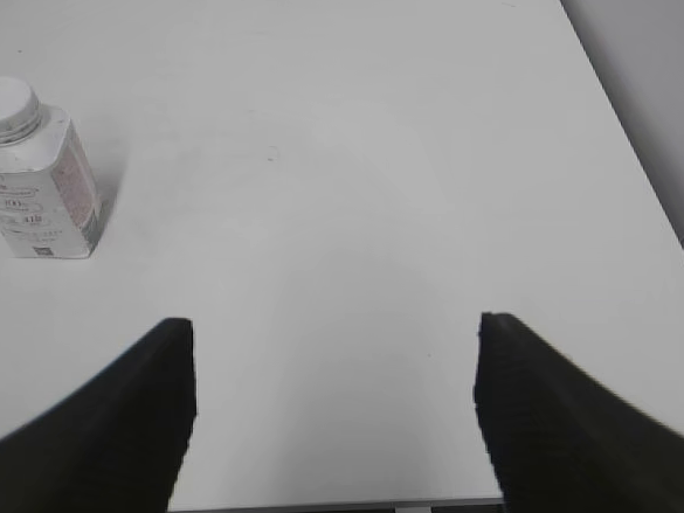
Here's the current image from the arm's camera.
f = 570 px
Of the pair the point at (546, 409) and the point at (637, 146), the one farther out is the point at (637, 146).
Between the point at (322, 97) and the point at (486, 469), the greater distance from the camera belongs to the point at (322, 97).
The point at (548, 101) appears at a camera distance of 526 mm.
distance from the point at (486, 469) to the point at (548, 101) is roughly 344 mm
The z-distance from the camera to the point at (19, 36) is 543 mm.
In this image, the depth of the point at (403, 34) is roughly 575 mm.
